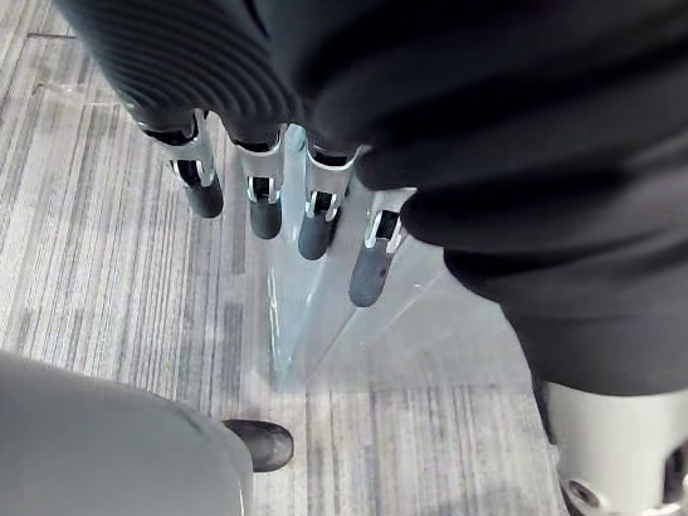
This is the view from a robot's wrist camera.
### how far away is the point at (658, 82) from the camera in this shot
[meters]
Approx. 0.042 meters

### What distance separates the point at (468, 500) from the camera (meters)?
Approx. 0.515 meters

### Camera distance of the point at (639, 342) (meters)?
Approx. 0.064 meters

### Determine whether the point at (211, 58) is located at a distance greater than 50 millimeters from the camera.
Yes

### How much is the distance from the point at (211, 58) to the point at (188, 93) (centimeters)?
Approx. 1.4 centimeters

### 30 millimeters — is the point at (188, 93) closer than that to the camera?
No

